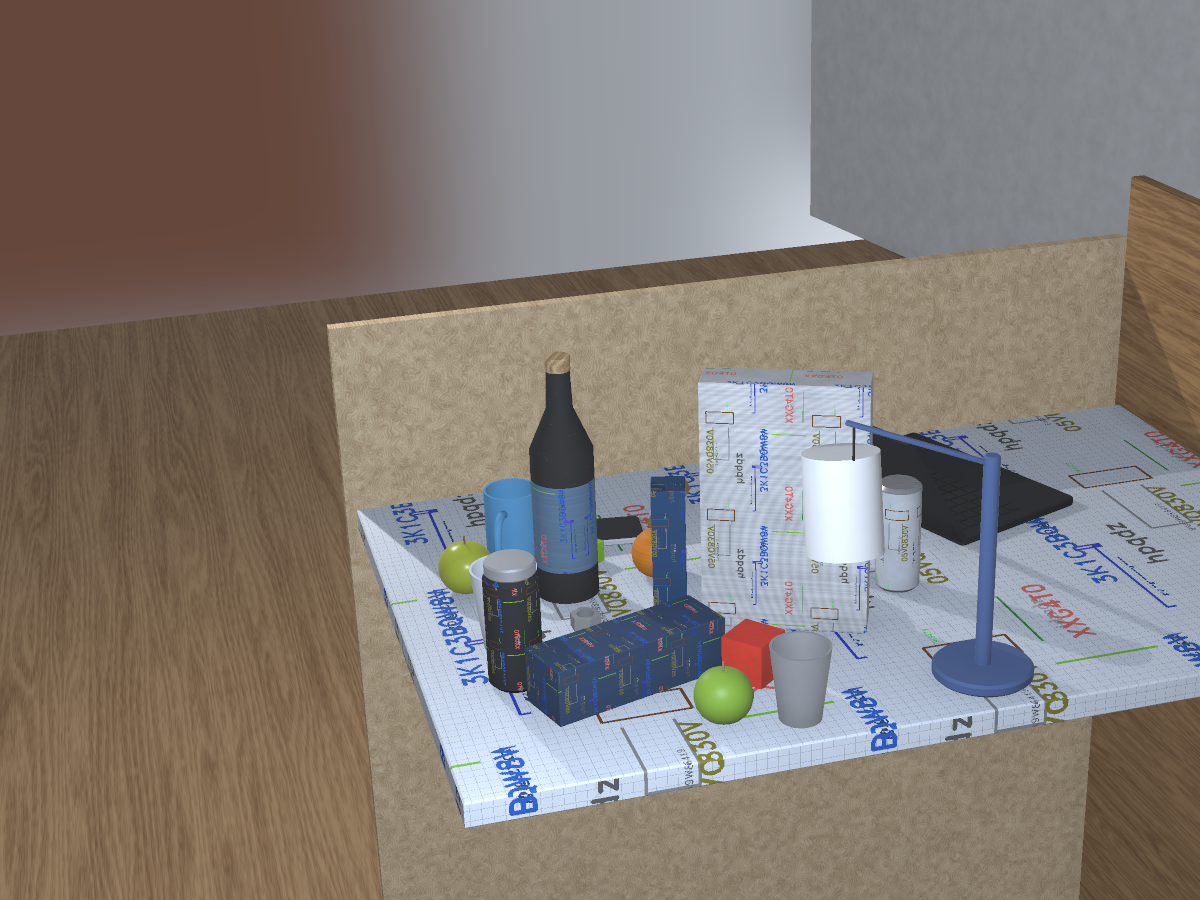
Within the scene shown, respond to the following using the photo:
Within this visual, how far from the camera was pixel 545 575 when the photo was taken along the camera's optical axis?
7.287 ft

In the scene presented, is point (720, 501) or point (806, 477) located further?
point (720, 501)

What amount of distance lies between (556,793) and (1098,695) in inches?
23.50

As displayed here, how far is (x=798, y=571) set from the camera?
2.113 meters

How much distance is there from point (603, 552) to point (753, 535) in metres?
0.280

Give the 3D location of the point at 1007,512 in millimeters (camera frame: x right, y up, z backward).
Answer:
(524, -80, -2391)

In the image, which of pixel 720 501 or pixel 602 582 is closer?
pixel 720 501

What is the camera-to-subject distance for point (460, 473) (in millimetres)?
2575

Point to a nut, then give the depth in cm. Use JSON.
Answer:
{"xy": [584, 618], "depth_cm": 215.2}

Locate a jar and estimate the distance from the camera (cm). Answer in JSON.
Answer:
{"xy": [510, 616], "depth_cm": 198.9}

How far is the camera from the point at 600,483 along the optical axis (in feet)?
8.396

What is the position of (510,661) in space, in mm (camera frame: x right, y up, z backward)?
(-97, -228, -2010)

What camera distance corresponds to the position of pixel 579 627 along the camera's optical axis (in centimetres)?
215.4

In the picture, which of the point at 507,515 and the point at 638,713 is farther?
the point at 507,515

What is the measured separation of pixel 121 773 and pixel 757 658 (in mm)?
2069

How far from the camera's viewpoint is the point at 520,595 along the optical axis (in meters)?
1.982

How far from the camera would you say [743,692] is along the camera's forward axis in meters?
1.928

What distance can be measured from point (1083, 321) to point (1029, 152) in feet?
11.168

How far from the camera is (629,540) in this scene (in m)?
2.372
